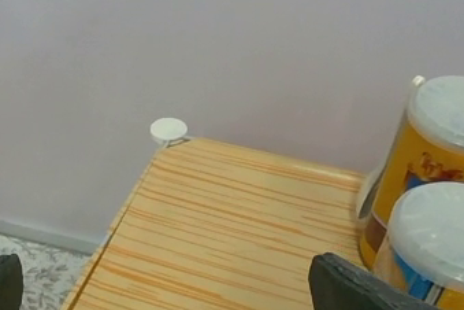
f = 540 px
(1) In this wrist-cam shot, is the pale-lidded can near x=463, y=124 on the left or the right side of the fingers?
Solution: right
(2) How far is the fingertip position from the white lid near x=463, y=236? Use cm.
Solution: 16.5 centimetres
